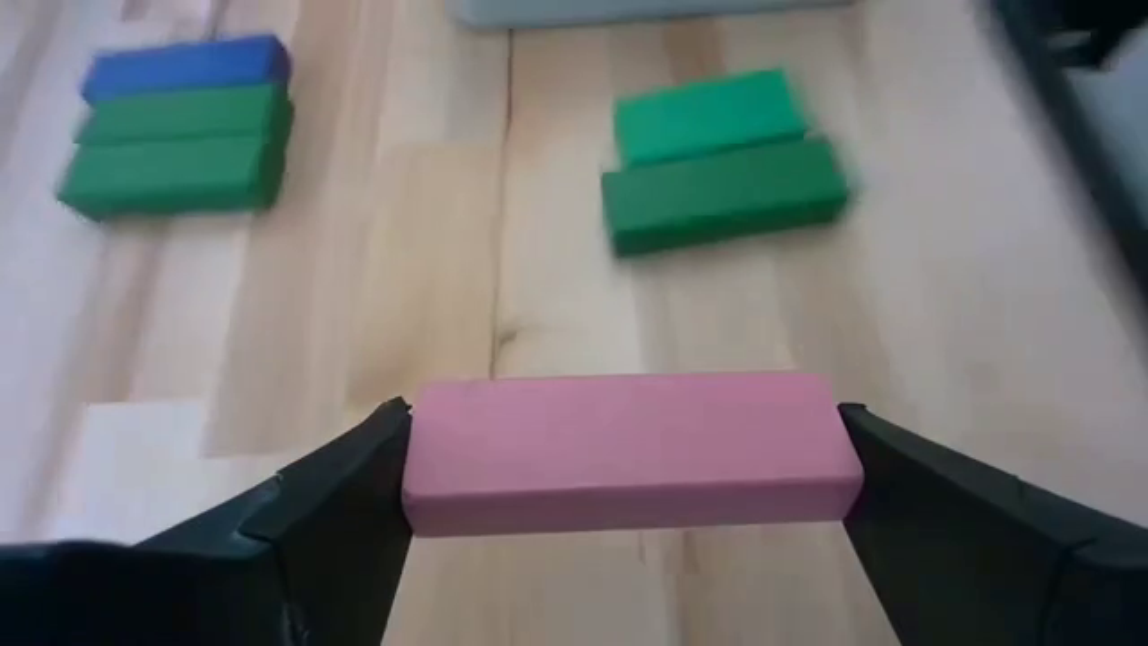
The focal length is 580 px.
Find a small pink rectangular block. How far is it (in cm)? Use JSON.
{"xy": [571, 454], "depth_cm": 9.5}
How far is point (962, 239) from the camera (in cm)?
18.1
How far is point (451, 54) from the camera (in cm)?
23.5
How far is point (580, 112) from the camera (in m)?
0.22
